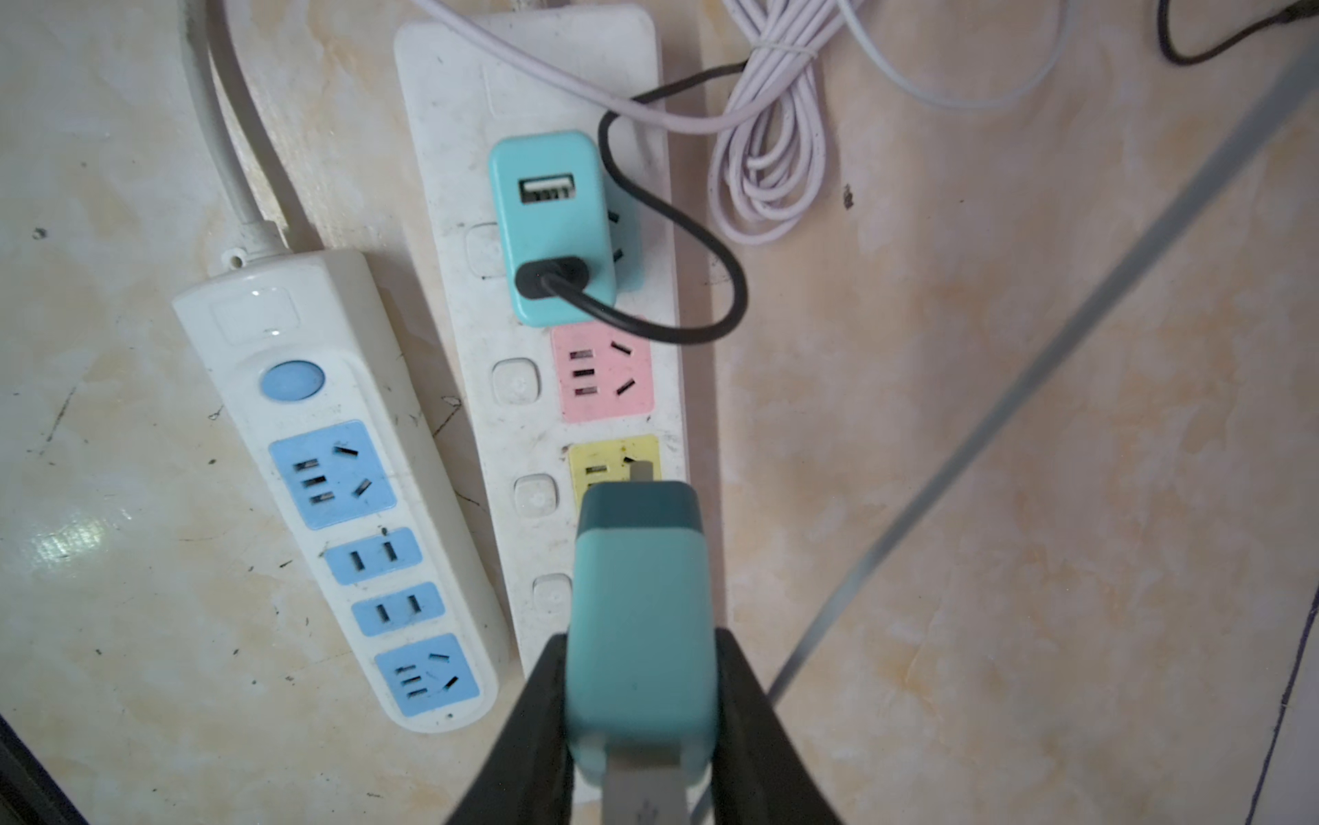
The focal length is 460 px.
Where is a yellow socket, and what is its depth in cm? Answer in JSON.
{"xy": [606, 458], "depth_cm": 17.4}
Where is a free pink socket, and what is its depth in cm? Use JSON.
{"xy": [603, 372], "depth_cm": 16.5}
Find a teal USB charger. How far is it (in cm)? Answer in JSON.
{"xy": [550, 222], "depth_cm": 10.7}
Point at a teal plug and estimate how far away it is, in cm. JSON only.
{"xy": [639, 614], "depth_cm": 8.1}
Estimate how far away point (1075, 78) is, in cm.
18.5
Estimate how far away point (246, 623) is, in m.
0.210
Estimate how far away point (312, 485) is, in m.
0.166
